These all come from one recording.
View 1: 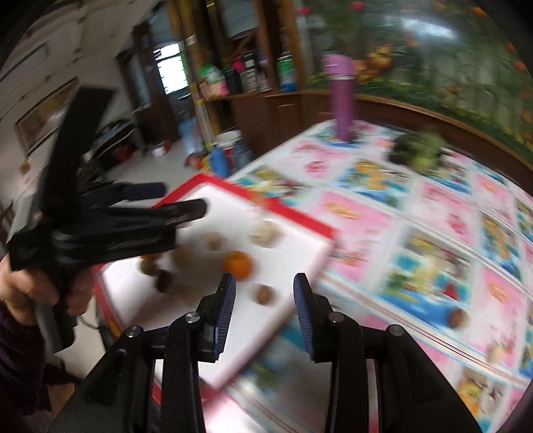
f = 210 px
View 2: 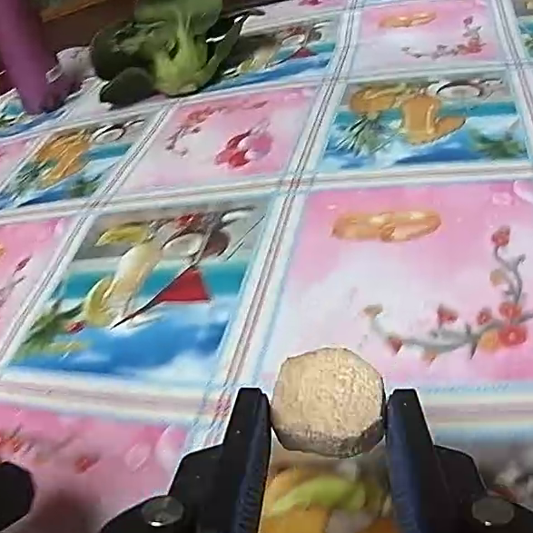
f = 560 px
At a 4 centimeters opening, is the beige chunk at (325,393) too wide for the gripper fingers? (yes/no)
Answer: no
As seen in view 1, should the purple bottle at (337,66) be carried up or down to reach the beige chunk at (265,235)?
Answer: down
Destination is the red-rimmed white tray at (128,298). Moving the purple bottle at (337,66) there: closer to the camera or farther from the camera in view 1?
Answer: closer
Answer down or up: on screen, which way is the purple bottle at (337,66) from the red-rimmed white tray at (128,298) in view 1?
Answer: up
